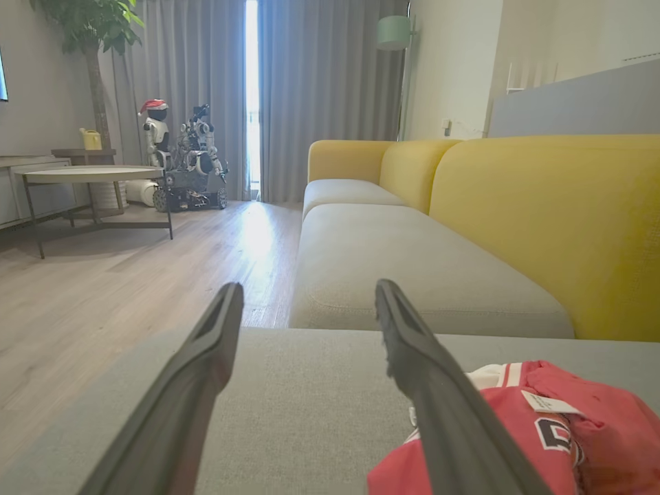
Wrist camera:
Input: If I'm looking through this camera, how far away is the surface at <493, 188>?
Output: approximately 110.4 centimetres
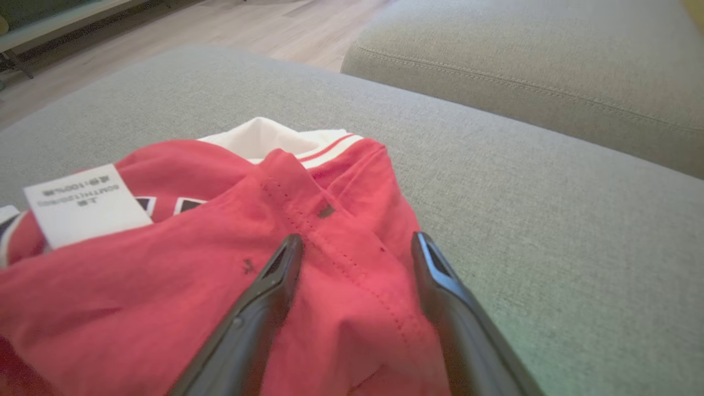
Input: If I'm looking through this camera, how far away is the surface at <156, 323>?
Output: approximately 7.7 centimetres
